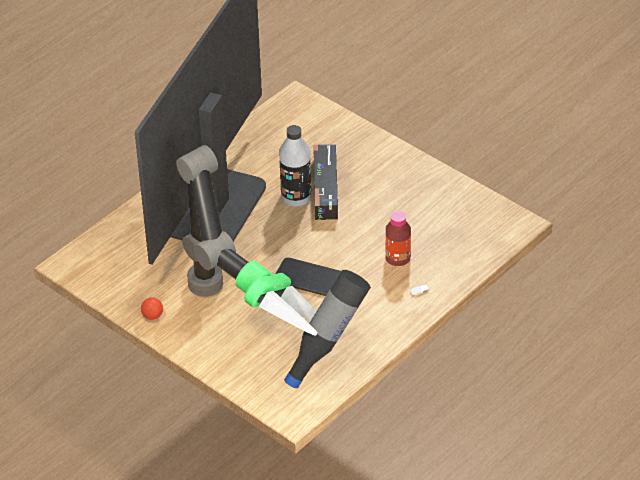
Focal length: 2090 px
### Give the 3D distance separating the bottle near (295, 168) and the surface at (549, 131).
1.40 metres

### If I'm looking through this camera, how far away is the surface at (549, 131)?
5.36 metres

### Estimate the true distance between the surface at (302, 82) and the monitor near (199, 119).
1.54 metres

### Less than 2 metres between the lens and the monitor near (199, 119)? Answer yes or no.
no

### Judging from the image, how far is the ball near (151, 308) from the surface at (192, 273)?
0.12 metres

### the surface at (302, 82) or the ball near (151, 308) nearer to camera
the ball near (151, 308)

### Who's farther from the camera here, the bottle near (295, 168) or the surface at (519, 40)?
the surface at (519, 40)

### the depth at the surface at (128, 89)?
5.52 metres

